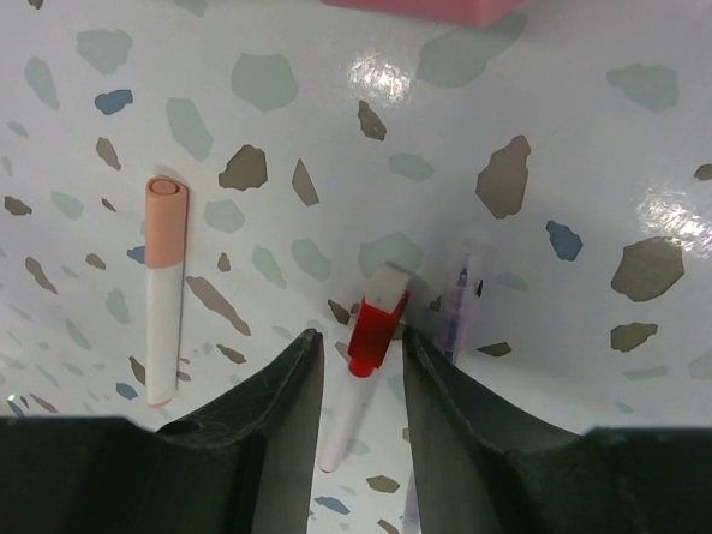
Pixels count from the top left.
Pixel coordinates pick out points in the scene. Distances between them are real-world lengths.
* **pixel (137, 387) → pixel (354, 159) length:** 0.18 m
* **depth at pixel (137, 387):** 0.24 m
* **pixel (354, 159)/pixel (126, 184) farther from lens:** Pixel (126, 184)
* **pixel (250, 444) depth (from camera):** 0.06 m
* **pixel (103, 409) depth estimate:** 0.27 m
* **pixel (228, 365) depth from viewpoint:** 0.20 m
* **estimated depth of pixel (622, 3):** 0.09 m
